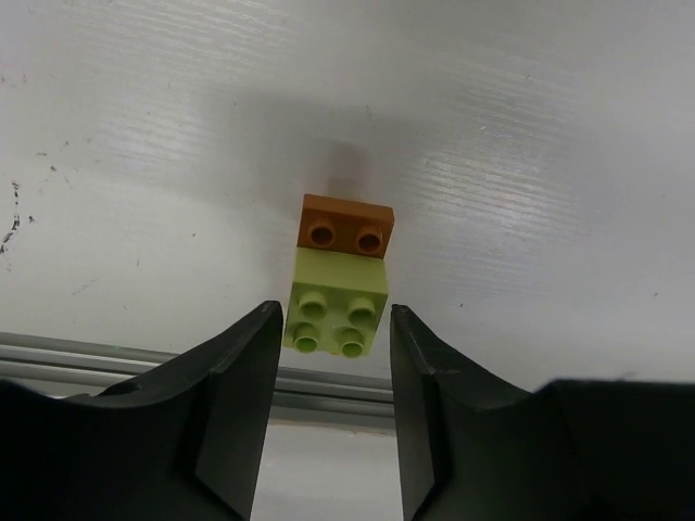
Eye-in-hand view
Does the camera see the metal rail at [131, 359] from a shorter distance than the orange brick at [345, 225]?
no
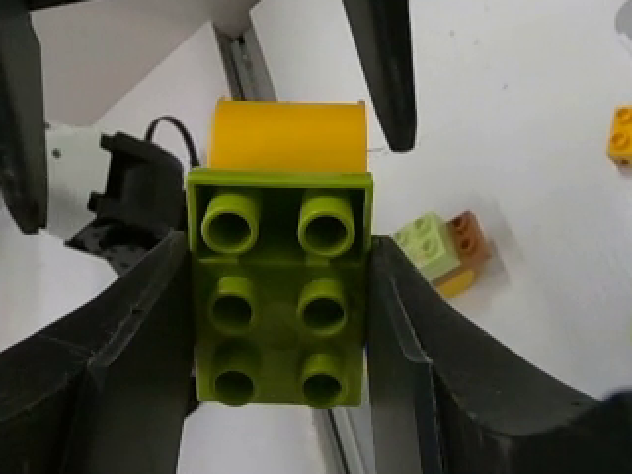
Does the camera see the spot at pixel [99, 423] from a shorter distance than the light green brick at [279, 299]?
yes
